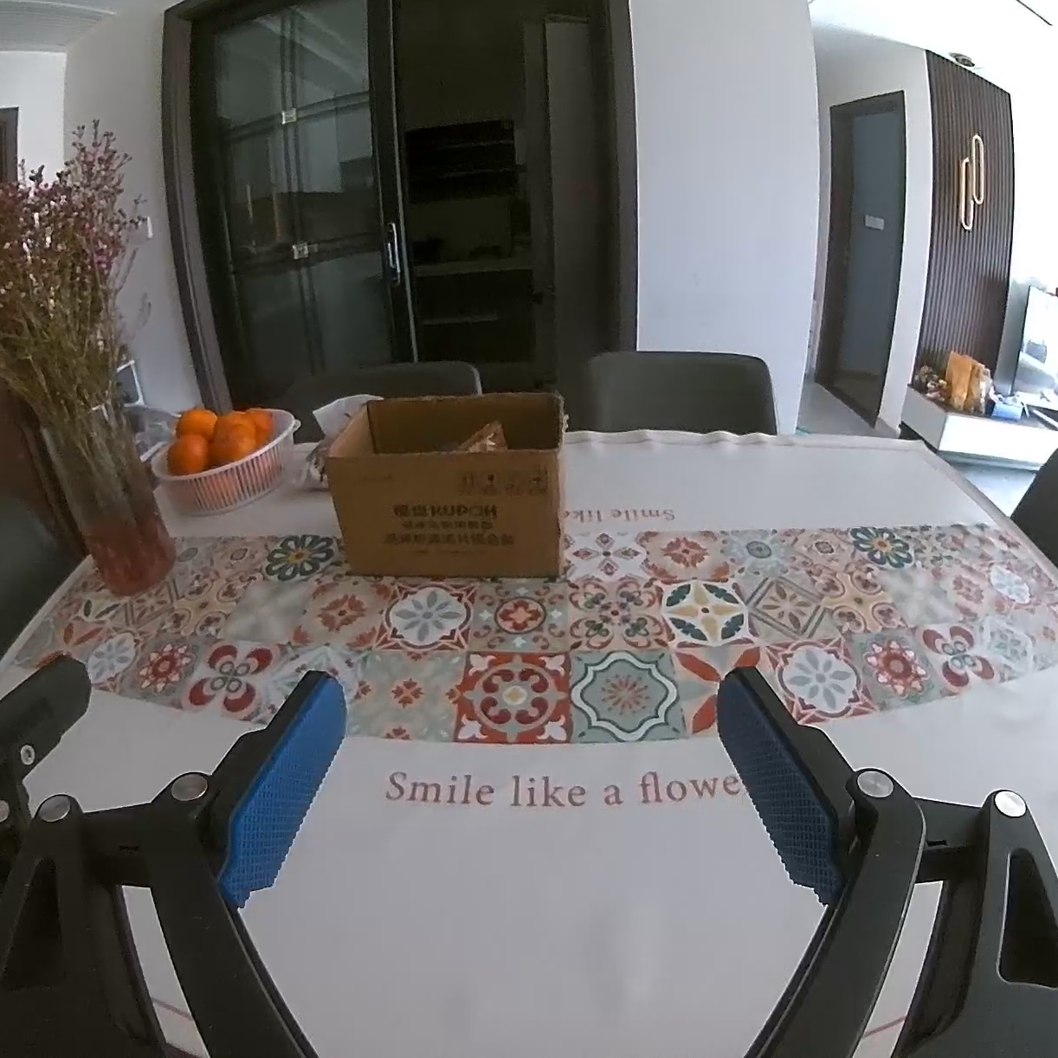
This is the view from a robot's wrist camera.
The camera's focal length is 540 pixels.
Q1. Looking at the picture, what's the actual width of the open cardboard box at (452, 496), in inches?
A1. 9.1 in.

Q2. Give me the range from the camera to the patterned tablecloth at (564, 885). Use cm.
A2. 29.1 cm.

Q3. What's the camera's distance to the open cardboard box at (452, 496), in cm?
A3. 50.7 cm.

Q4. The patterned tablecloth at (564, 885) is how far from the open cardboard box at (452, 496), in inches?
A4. 13.9 in.

